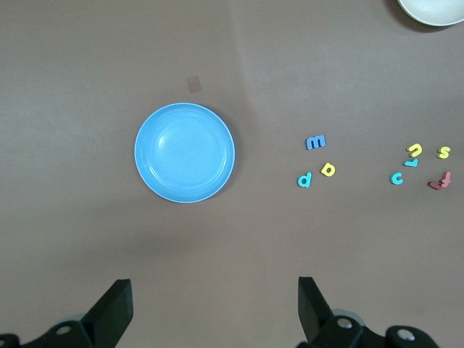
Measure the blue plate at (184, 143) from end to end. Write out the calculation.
True span ≈ 19.7 cm
Edges: (184, 103), (184, 202)
Apparent span = 202 − 103 = 99 px
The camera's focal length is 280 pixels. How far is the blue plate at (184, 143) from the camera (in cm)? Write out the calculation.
Distance = focal length × true span ÷ apparent span = 280 × 19.7 ÷ 99 = 55.7 cm
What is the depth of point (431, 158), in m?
0.587
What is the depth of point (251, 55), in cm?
54.9
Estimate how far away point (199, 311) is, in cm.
63.1
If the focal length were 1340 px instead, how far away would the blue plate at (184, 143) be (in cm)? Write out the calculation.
Distance = focal length × true span ÷ apparent span = 1340 × 19.7 ÷ 99 = 266.6 cm
